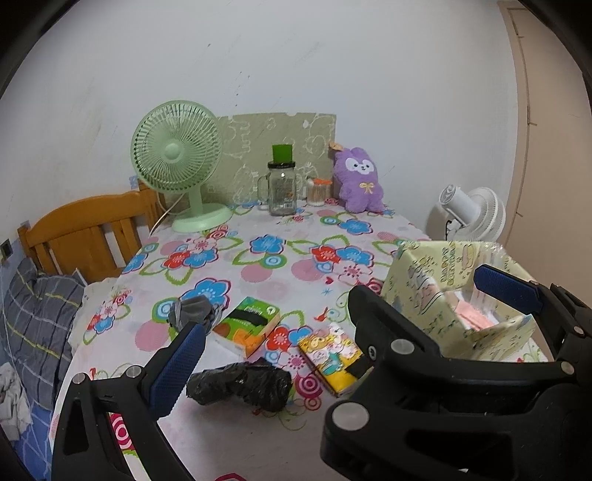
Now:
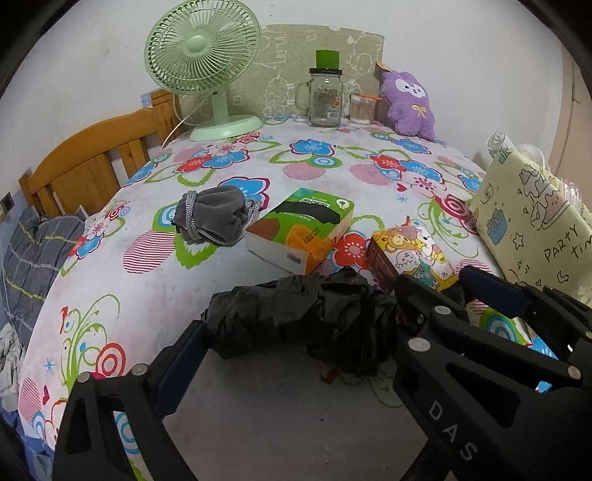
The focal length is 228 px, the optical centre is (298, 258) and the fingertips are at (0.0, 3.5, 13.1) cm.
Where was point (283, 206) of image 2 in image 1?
[234, 313]
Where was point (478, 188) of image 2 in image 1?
[386, 278]
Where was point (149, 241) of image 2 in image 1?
[151, 329]
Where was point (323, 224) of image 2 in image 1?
[256, 327]
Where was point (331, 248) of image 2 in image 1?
[263, 339]
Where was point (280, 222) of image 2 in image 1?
[230, 326]
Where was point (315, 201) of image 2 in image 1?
[253, 309]
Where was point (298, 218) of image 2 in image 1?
[241, 324]
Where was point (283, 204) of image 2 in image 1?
[234, 311]
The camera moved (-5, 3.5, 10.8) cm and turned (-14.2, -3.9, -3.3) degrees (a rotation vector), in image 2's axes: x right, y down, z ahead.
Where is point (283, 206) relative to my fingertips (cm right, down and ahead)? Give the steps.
In image 1: (234, 313)
Lens distortion: too large to triangulate
Depth by eye ≈ 17.0 cm
Right of the camera = (x − centre x) × depth ÷ focal length = (283 − 298) × 17.0 ÷ 228 = -1.1 cm
Down from the camera = (y − centre y) × depth ÷ focal length = (206 − 258) × 17.0 ÷ 228 = -3.9 cm
From the fingertips = (right, down, depth) − fingertips = (-1.1, -3.9, 17.0) − (0.0, 3.5, 13.1) = (-1.1, -7.4, 3.9) cm
Between the fingers? no
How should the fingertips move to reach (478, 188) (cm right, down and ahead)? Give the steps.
In image 1: (386, 278)
Lens distortion: too large to triangulate
Depth by eye ≈ 17.5 cm
Right of the camera ≈ 18.9 cm
Down from the camera ≈ -7.4 cm
From the fingertips = (right, down, depth) − fingertips = (18.9, -7.4, 17.5) − (0.0, 3.5, 13.1) = (18.9, -10.9, 4.4) cm
Between the fingers? no
